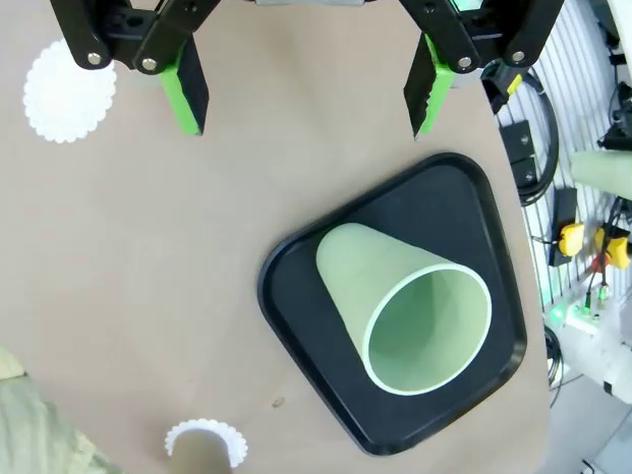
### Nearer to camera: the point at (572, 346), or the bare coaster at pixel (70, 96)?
The bare coaster at pixel (70, 96)

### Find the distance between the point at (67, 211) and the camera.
28.3 centimeters

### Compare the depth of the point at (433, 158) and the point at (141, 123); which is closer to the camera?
The point at (141, 123)

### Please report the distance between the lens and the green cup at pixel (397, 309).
29.3 centimeters

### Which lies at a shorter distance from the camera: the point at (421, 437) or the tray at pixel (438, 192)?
The tray at pixel (438, 192)

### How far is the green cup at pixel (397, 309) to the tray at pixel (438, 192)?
13.9 centimeters

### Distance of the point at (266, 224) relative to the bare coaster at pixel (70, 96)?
21.8 centimeters

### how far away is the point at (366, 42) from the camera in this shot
31.0 centimeters

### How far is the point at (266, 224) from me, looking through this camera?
33.1 centimeters

